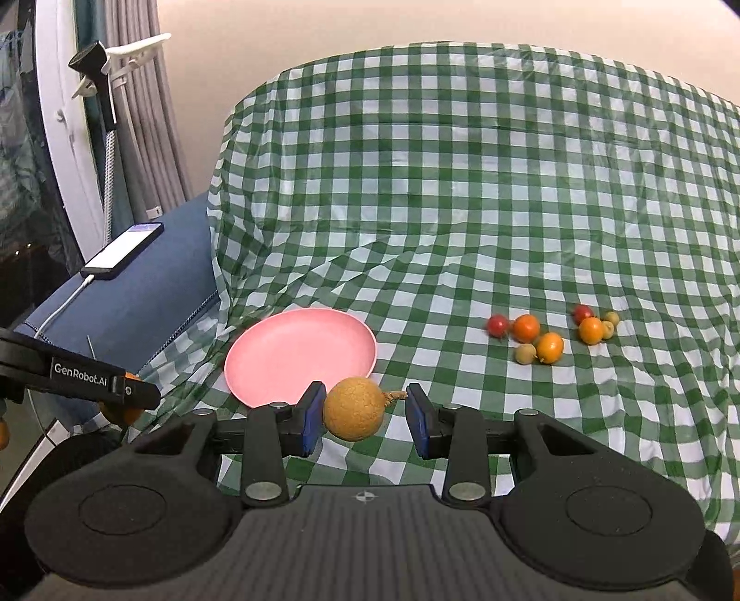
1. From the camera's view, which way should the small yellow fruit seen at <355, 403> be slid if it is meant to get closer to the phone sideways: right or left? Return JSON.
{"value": "left"}
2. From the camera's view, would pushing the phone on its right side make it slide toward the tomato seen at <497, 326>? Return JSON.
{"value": "no"}
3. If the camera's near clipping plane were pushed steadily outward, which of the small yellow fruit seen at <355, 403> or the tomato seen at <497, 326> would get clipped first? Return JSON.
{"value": "the small yellow fruit"}
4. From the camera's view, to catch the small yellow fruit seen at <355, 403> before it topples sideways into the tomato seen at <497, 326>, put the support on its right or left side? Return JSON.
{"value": "right"}
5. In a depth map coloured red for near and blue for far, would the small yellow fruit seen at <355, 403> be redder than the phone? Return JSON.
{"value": "yes"}
